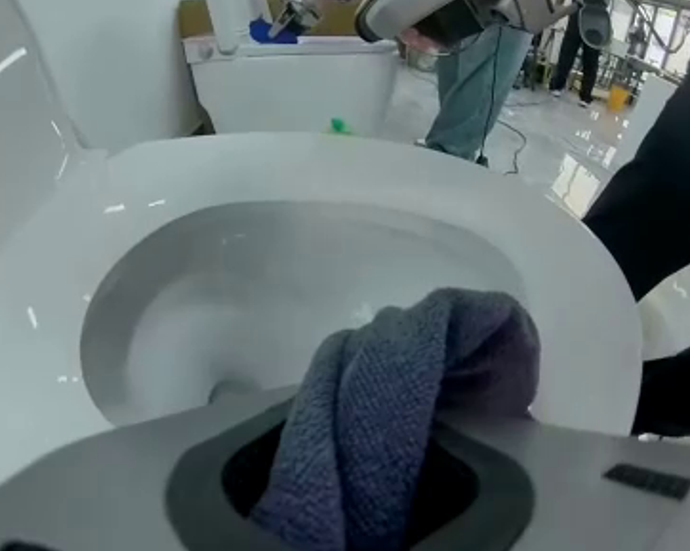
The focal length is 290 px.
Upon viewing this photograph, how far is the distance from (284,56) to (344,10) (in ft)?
1.448

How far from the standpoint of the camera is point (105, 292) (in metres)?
0.190

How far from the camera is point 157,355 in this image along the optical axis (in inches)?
11.83

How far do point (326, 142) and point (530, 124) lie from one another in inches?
76.25

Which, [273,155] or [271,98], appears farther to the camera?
[271,98]

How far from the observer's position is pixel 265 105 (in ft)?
2.611

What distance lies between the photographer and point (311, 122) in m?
0.842

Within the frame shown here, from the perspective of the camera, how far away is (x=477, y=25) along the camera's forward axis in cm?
17.6

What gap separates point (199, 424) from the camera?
77mm

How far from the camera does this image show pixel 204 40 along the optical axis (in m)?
0.624

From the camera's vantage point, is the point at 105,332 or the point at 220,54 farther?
the point at 220,54

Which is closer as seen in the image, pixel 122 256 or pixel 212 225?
pixel 122 256

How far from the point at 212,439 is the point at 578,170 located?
5.886 feet

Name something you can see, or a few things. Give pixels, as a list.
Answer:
- seat (570, 264)
- bunched cloth (380, 414)

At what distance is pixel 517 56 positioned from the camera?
50.3cm

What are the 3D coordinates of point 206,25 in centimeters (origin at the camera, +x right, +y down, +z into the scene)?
(-56.4, -100.2, 84.4)

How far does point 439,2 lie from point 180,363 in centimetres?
43.1

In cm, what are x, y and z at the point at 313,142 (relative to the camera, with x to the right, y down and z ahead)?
(-3.2, -13.4, 27.0)
